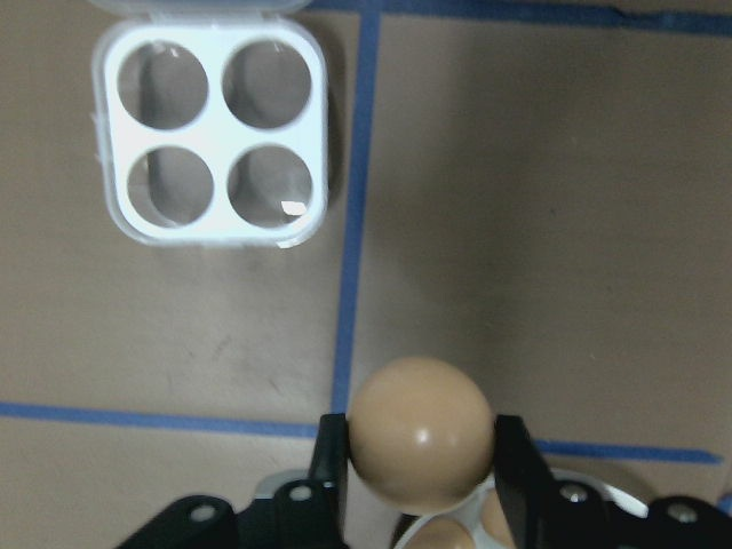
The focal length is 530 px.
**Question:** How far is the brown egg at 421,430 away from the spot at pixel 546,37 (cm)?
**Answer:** 20.5 cm

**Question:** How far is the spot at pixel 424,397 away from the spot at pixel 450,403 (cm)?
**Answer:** 0.7 cm

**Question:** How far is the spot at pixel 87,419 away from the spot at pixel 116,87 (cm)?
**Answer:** 19.3 cm

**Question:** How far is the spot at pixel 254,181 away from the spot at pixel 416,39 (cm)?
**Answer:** 10.4 cm

